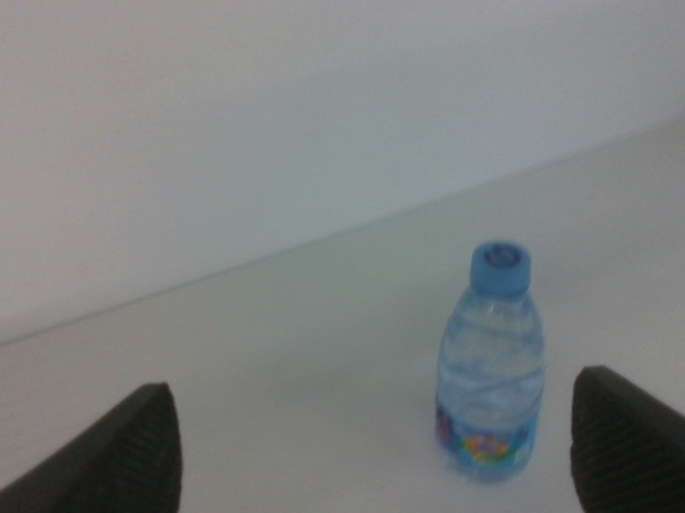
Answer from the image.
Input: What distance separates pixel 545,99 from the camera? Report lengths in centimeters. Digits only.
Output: 68.7
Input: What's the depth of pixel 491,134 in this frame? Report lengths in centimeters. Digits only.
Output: 68.1
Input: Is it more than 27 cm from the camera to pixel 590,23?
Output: Yep
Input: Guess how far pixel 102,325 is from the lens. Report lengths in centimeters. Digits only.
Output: 57.7
